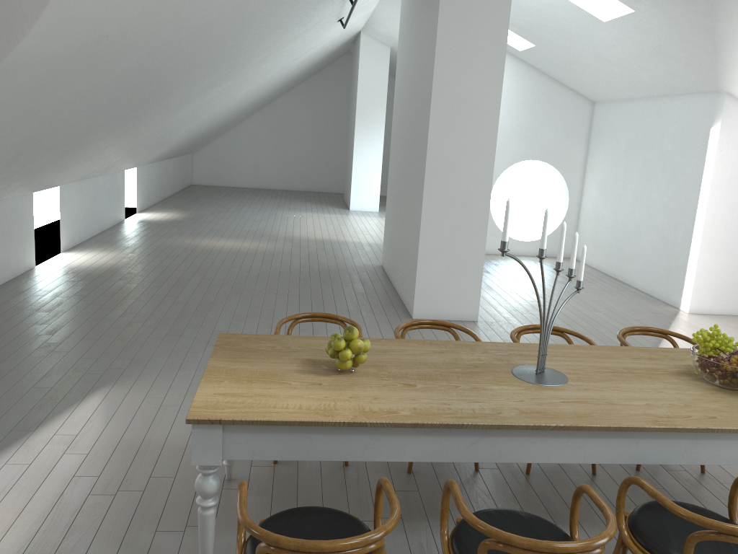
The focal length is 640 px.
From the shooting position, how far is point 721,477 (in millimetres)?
3848

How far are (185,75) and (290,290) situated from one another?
2.63m

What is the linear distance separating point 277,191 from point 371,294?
11594 mm

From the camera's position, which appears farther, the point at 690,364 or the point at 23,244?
the point at 23,244

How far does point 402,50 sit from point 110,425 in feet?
19.9

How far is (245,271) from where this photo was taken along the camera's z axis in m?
8.31

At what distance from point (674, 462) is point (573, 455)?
0.45m

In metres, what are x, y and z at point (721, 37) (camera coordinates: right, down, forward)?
(3.33, -2.08, 6.05)

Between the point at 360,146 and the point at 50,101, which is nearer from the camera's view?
the point at 50,101

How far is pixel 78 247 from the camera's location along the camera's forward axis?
29.6 feet

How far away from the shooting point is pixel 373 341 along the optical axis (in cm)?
340

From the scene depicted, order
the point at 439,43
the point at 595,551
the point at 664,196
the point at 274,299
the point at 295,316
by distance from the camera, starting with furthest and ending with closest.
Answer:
the point at 664,196
the point at 274,299
the point at 439,43
the point at 295,316
the point at 595,551

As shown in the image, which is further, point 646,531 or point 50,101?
point 50,101

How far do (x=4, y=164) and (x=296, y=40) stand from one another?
199 inches

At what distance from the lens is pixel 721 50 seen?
6.32m

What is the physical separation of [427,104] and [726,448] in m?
4.56

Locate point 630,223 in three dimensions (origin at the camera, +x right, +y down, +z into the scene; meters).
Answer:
(3.76, -0.49, 9.20)

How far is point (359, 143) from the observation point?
49.6 ft

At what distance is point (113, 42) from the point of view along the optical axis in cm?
405

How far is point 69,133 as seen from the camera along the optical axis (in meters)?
5.78

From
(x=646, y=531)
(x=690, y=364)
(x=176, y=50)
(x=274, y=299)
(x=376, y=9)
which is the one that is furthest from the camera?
(x=376, y=9)

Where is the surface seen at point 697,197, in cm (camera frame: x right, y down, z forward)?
(395, -73, 769)

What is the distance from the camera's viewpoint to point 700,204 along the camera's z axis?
25.0 feet
